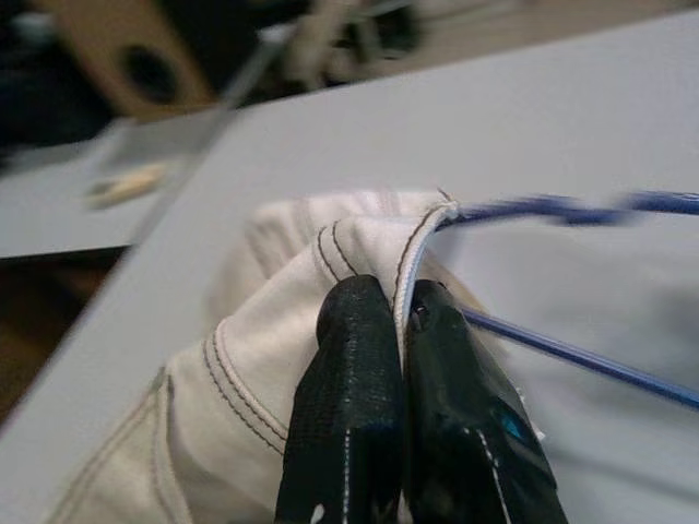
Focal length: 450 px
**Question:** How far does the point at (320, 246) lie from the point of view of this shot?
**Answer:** 111 mm

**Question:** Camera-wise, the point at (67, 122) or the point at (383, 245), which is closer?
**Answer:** The point at (383, 245)

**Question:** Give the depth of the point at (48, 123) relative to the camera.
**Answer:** 900 mm

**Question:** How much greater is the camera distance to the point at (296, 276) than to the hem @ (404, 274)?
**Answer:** 31 mm

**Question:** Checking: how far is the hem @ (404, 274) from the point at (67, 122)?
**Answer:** 1031 mm

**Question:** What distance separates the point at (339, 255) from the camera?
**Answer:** 105 mm

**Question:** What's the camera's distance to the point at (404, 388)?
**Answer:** 66 mm

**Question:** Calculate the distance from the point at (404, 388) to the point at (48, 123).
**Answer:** 1089 mm

